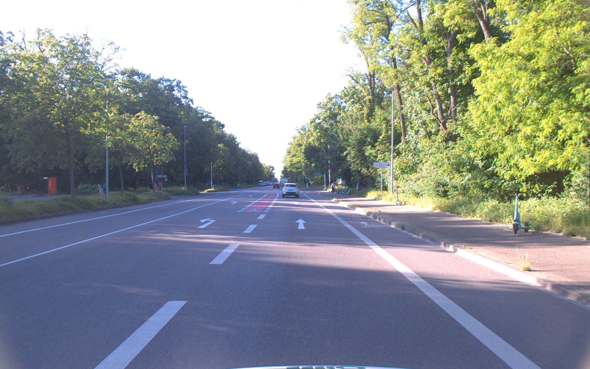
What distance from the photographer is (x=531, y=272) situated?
8524 mm

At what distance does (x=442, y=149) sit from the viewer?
31326mm

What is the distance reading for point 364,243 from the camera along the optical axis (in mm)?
13194

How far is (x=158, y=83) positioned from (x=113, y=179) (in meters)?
19.8

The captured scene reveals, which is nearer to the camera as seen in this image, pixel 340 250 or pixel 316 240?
pixel 340 250

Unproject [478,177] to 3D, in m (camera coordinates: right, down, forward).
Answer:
(7.85, -0.18, 21.77)

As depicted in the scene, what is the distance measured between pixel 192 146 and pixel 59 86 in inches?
1557

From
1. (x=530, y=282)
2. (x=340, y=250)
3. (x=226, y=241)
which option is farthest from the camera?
(x=226, y=241)

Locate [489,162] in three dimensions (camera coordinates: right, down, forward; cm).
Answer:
(822, -77, 2143)

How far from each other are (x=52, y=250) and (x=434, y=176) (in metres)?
23.3

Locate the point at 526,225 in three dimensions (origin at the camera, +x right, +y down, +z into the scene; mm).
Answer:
(6592, 1233, 14454)

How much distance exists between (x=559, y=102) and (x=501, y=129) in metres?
5.10

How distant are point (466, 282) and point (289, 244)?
5.21m

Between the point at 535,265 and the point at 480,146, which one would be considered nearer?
the point at 535,265

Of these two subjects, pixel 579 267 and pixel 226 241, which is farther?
pixel 226 241

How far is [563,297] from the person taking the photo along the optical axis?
6.97m

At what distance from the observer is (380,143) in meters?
54.7

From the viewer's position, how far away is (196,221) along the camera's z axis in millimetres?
19358

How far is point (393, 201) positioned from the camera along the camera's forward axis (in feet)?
117

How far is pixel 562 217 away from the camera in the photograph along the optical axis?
14.1 meters

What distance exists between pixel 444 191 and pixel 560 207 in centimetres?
1506

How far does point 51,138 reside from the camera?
3019cm

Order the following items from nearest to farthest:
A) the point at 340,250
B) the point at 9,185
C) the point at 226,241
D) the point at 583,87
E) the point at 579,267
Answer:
the point at 579,267
the point at 340,250
the point at 226,241
the point at 583,87
the point at 9,185
